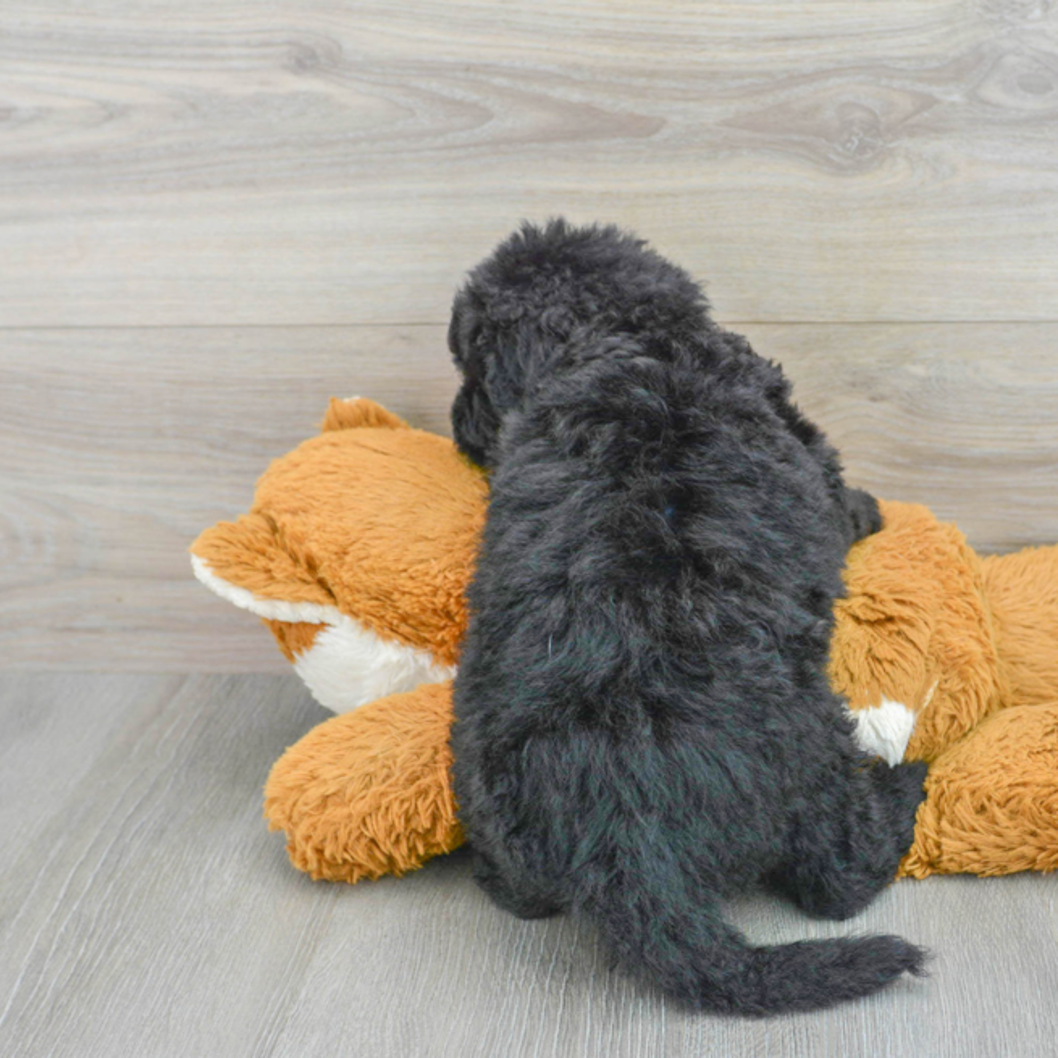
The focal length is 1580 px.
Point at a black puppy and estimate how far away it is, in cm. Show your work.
Position in the image: (663, 629)
Opposite edges: (559, 222), (747, 1010)
Size in the image = √((747 - 559)² + (1010 - 222)²) = 810 px
Real size ≈ 32.1 cm
Distance = focal length × real size / size in the image = 1580 × 32.1 / 810 = 62.6 cm
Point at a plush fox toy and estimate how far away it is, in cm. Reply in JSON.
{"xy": [910, 661], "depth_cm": 68.6}
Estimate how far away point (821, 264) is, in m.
0.786
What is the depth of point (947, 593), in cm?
70.8
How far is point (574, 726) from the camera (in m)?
0.609
